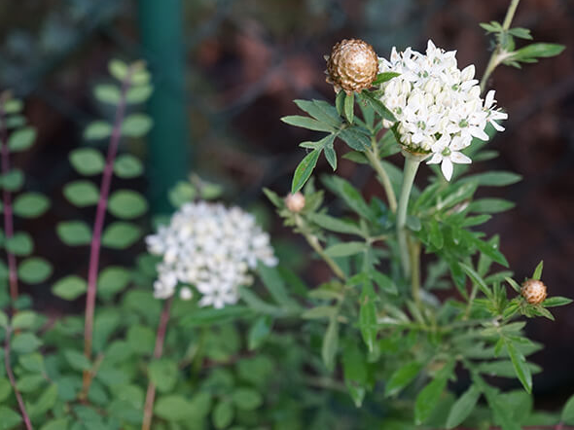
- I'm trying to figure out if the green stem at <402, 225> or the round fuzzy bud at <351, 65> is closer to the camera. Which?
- The round fuzzy bud
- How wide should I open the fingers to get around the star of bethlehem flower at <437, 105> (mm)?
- 47mm
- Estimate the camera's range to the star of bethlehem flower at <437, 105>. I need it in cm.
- 39.6cm
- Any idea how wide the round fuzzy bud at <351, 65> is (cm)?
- 1.8cm
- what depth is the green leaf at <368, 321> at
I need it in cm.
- 43.6cm
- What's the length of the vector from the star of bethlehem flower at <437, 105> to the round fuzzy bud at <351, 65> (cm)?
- 3.8cm
